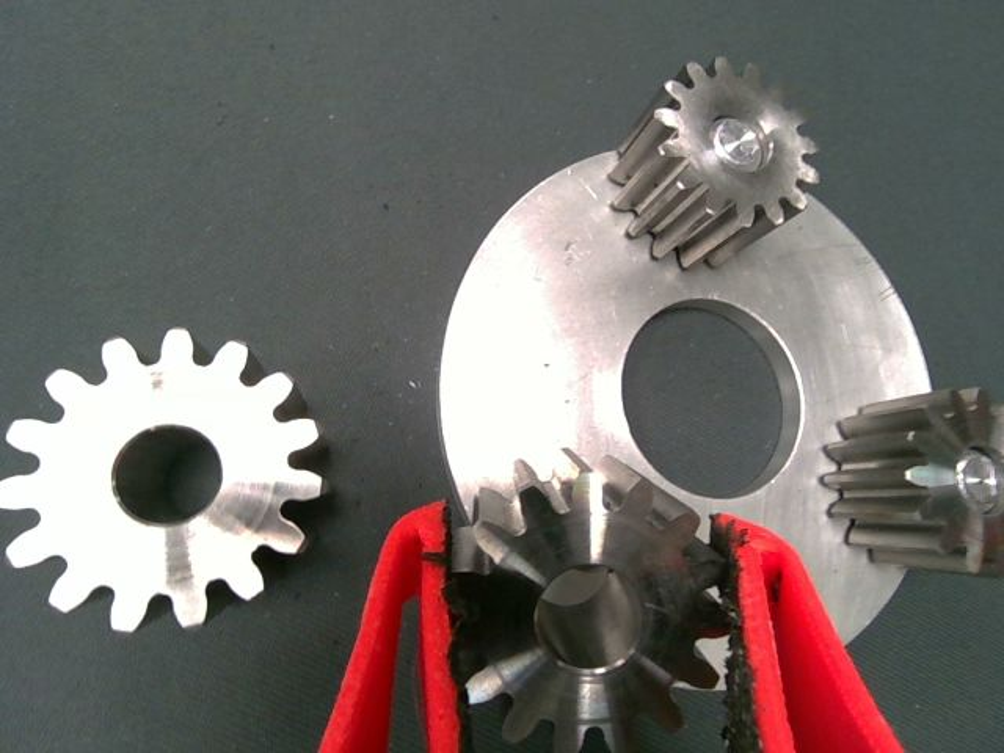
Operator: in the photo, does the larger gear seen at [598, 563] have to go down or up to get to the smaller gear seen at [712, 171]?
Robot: Up
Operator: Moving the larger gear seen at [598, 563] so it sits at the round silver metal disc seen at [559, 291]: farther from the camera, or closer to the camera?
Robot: Farther
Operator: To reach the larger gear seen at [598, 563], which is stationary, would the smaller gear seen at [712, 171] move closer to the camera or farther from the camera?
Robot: Closer
